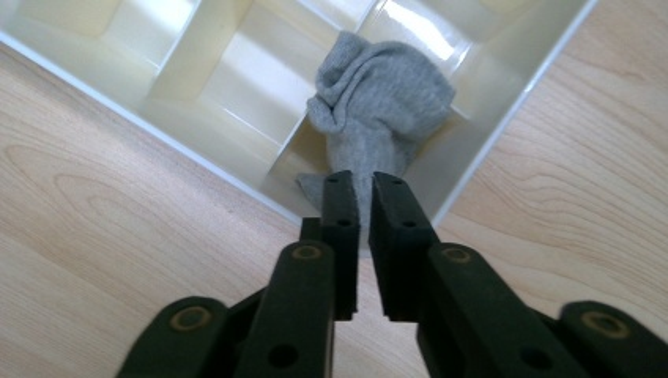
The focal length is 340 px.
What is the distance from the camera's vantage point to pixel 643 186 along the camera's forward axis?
0.195 m

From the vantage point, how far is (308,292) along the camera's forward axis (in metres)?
0.060

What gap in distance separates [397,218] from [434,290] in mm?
18

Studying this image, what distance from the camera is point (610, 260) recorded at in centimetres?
20.2

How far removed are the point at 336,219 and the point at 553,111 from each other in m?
0.169

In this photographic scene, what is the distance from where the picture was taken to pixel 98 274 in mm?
203

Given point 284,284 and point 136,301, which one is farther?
point 136,301

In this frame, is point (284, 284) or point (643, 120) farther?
point (643, 120)

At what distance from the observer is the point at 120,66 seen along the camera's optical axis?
156 millimetres

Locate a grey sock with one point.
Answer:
(378, 106)

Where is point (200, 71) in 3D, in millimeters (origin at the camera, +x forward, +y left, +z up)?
(168, 65, 58)

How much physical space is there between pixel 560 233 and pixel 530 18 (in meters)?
0.124

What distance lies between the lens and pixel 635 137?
0.190m

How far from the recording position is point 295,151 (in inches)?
7.37

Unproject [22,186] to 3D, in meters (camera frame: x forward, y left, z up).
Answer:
(0.193, 0.176, 0.001)

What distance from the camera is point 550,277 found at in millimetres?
204

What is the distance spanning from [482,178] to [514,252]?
49 mm

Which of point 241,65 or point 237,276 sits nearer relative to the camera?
point 241,65
